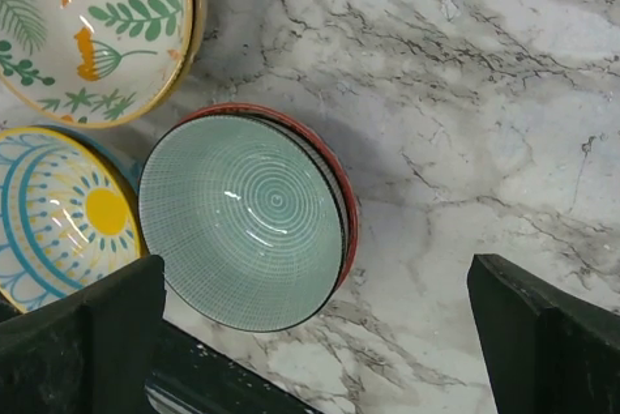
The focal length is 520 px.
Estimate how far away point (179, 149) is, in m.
0.259
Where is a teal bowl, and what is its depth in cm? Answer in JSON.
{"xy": [240, 216], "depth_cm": 30.0}
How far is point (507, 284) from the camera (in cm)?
11.8
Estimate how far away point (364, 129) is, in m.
0.292
